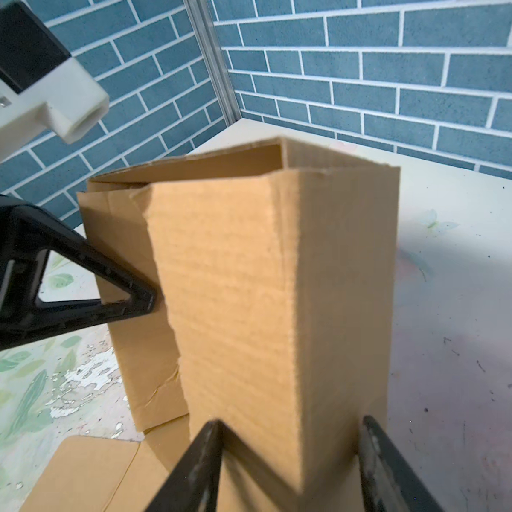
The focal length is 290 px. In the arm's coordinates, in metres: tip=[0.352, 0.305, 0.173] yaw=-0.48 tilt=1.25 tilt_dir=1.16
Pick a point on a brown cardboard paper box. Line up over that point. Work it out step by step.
Brown cardboard paper box: at (259, 228)
Spot straight below the gripper: (282, 433)
Gap right in the picture ≈ 0.010 m (measured in the arm's xy plane; from this camera angle, the point appears left of the landing spot)
Gap up in the picture ≈ 0.016 m
Picture right, in the arm's axes = (cos(yaw), sin(yaw)) = (cos(-0.48), sin(-0.48)) = (0.887, -0.462)
Picture up, in the arm's axes = (-sin(yaw), cos(yaw)) = (0.462, 0.887)
Move = gap right × picture right + gap up × picture up = 0.010 × (0.887, -0.462) + 0.016 × (0.462, 0.887) = (0.016, 0.010) m
Goal = tip + move = (0.352, 0.305) + (0.016, 0.010) = (0.368, 0.315) m
Distance to move = √(0.016² + 0.010²) = 0.019 m
Lined up before the move (within 0.02 m)? 0.019 < 0.02, so yes
